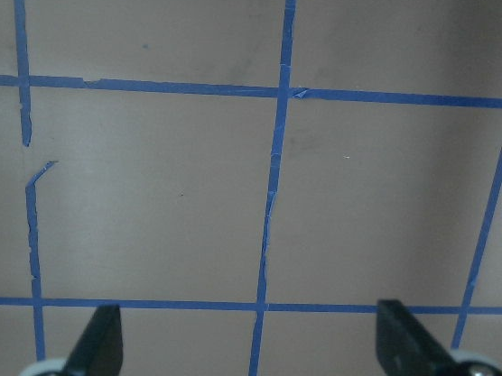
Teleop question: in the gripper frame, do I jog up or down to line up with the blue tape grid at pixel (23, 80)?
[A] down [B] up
B
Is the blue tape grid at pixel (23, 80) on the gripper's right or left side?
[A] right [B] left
B
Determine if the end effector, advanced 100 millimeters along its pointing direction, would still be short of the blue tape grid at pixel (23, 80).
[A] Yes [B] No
A
